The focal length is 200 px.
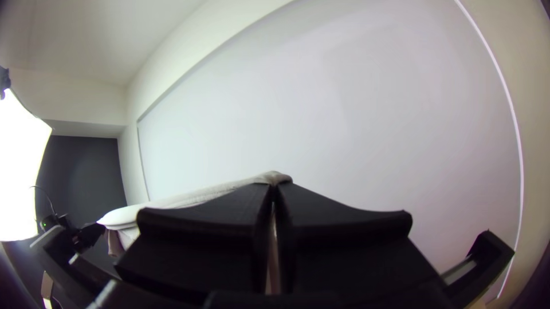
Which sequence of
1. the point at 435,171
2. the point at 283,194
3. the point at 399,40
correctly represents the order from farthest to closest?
the point at 399,40 → the point at 435,171 → the point at 283,194

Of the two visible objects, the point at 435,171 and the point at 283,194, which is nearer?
the point at 283,194

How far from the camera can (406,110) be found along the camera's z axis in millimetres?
479

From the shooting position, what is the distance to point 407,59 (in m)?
0.477

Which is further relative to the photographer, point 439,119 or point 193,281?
point 439,119

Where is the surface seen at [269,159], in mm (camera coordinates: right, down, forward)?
(-15, 96, 651)

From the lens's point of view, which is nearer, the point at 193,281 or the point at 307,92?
the point at 193,281

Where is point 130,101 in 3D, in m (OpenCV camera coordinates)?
(-1.120, -0.228, 1.234)

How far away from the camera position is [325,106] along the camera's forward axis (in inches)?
23.01

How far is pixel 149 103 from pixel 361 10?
1.201 meters

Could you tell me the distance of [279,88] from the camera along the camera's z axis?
0.654 m

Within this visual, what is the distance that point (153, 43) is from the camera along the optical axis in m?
1.053

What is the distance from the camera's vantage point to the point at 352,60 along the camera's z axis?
21.81 inches

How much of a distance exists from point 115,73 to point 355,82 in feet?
5.469

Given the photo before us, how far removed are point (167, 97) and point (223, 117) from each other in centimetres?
44.8

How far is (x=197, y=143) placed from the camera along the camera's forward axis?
0.806 metres

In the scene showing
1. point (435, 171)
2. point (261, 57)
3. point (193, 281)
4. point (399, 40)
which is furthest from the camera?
point (261, 57)

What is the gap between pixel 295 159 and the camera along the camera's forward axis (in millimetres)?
613

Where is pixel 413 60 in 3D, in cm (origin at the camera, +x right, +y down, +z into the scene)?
(43.3, -21.8, 46.8)

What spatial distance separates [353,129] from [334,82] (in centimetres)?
15.5

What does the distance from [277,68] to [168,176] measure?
766 mm

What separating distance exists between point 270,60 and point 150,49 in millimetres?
984

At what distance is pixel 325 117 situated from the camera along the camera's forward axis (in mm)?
581
